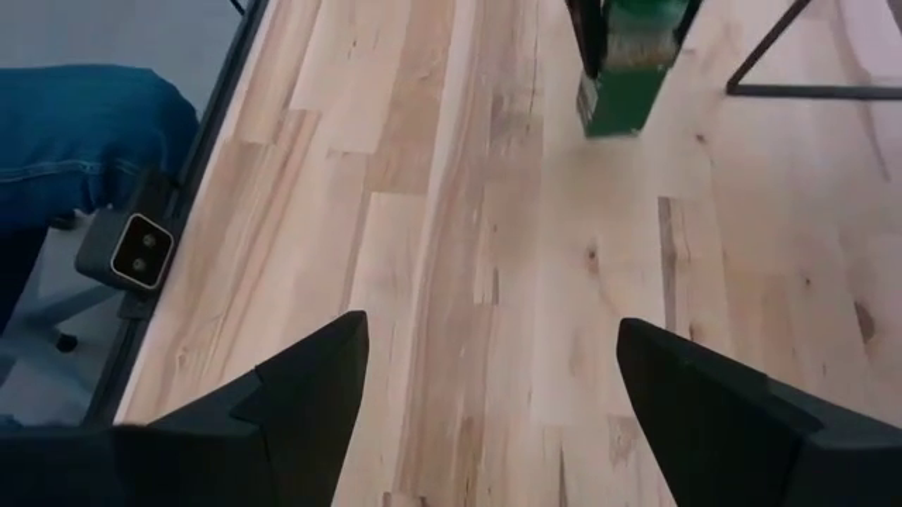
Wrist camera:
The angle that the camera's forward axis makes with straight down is 23 deg.
